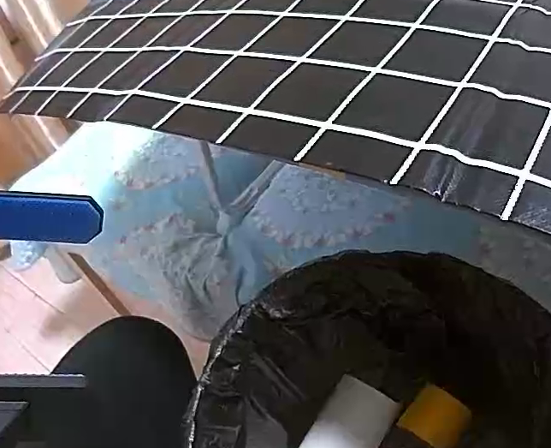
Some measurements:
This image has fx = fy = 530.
Measured from the camera, pixel column 310, row 72 is 28.5 cm away.
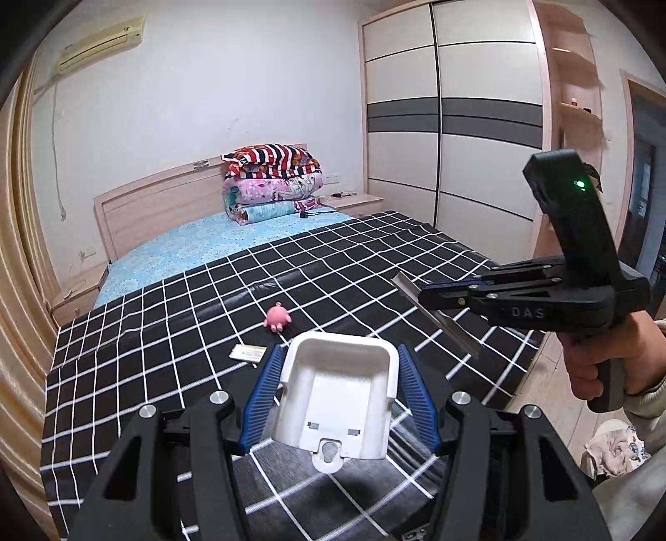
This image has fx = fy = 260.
Measured from the camera, pixel column 316, row 110 is 182.9 cm away.
